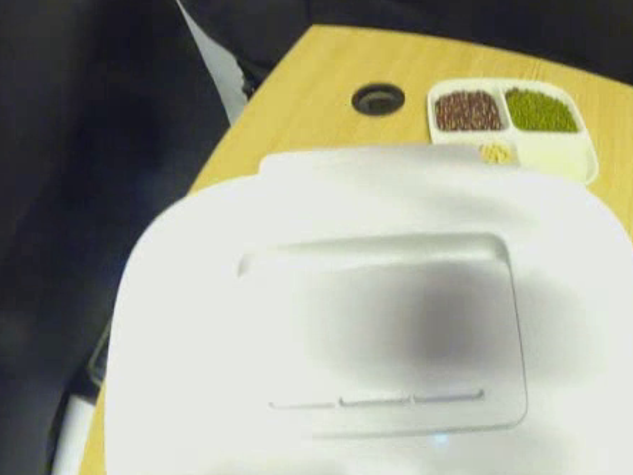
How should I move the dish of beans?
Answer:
Keep it level and lift gently.
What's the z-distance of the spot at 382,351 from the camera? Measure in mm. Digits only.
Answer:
177
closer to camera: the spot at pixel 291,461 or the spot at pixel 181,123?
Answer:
spot at pixel 291,461
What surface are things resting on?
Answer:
They are on a light wooden tabletop.
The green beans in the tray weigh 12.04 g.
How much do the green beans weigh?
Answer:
The green beans weigh 12.04 g.
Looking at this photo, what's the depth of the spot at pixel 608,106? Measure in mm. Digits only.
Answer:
433
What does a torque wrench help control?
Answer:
How tightly a bolt is turned.
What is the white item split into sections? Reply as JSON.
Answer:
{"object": "divided tray"}
